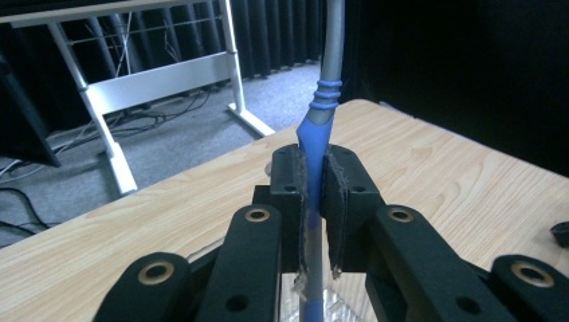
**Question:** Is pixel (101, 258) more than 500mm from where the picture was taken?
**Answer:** no

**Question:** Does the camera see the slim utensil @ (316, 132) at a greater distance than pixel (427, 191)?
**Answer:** no

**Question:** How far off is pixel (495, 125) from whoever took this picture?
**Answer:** 1071mm

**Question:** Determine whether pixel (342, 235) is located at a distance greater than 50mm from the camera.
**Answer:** yes

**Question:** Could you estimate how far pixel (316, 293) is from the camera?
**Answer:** 108mm

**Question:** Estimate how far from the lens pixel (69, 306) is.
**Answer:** 255mm

